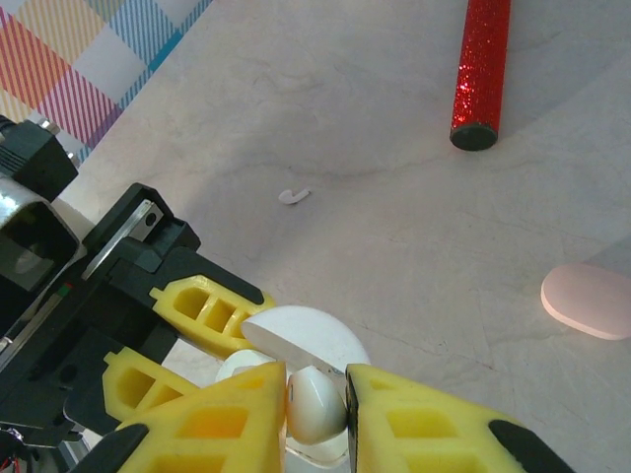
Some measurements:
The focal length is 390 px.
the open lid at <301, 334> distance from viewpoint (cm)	11.6
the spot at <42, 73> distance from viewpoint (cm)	56.9
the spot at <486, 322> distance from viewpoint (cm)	28.8
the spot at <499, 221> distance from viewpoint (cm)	31.4
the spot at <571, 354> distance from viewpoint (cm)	25.9
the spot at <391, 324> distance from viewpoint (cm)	31.5
